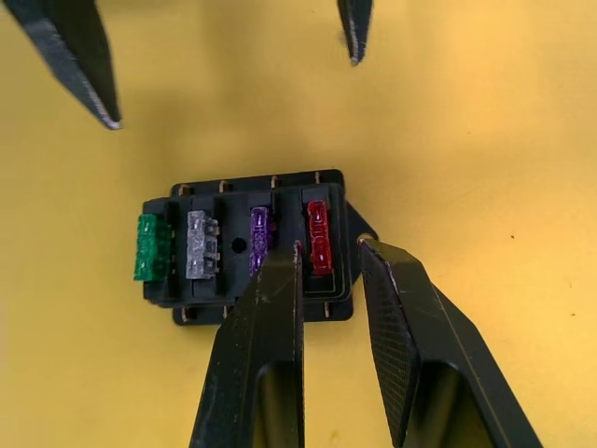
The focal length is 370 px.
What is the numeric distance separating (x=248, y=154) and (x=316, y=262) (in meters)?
0.054

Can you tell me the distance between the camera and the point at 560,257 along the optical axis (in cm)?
13.0

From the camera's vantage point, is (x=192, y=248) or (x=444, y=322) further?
(x=192, y=248)

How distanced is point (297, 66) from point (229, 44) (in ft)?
0.102

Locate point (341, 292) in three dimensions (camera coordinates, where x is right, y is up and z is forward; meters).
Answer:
(0.014, -0.023, 0.122)

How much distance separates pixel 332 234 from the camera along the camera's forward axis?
125 mm

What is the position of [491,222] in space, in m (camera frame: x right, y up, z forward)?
(0.071, 0.000, 0.133)

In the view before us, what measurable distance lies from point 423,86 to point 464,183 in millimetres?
42

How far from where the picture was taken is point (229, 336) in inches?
2.55

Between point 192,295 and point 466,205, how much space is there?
0.343 ft

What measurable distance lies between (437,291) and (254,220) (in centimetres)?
6.9

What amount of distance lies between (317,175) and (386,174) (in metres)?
0.027

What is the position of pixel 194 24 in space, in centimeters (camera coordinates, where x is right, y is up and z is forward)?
(-4.4, 8.5, 15.5)

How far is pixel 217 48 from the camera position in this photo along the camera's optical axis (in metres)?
0.154

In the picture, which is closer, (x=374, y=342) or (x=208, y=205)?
(x=374, y=342)

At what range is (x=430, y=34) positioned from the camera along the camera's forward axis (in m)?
0.148

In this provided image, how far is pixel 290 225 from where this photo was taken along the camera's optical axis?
0.415 ft

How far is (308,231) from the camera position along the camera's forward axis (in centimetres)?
12.5

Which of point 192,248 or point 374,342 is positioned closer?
point 374,342

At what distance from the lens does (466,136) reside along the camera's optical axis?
0.141 meters

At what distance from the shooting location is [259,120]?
5.82 inches
